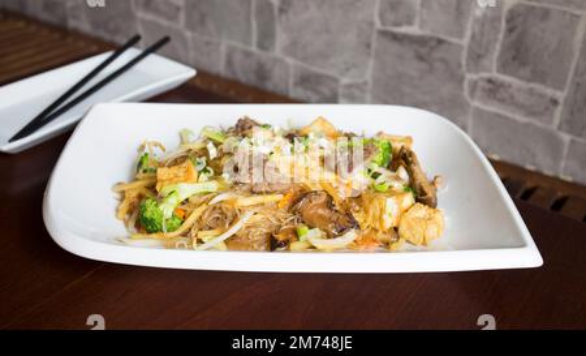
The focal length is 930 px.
How do the sliced mushroom @ x=323, y=214 and the black chopstick @ x=90, y=90 compare, which is closer to the camera? sliced mushroom
